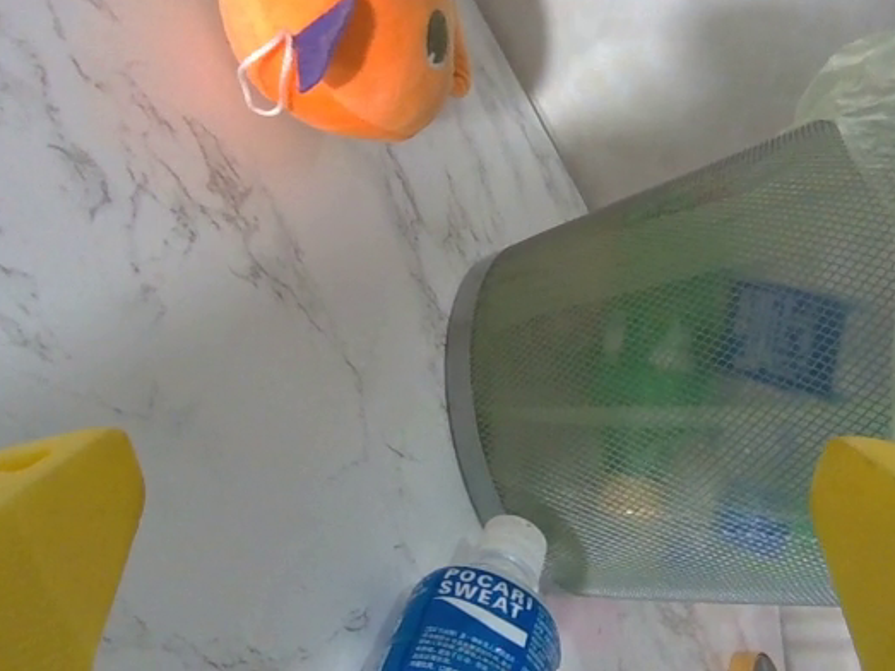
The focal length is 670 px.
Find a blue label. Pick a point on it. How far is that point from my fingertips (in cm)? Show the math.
Where the fingertips would meet: at (475, 468), depth ≈ 9.5 cm
Blue label: at (468, 620), depth ≈ 23.4 cm
Ahead = object depth − fingertip depth = 23.4 − 9.5 = 13.9 cm
Right of the fingertips ≈ -0.1 cm
Down from the fingertips ≈ 9.8 cm
Total distance = √(ahead² + right² + down²) = √(13.9² + (-0.1)² + 9.8²) = 17.0 cm
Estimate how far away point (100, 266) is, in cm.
21.0
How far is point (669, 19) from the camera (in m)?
0.511
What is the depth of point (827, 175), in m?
0.263
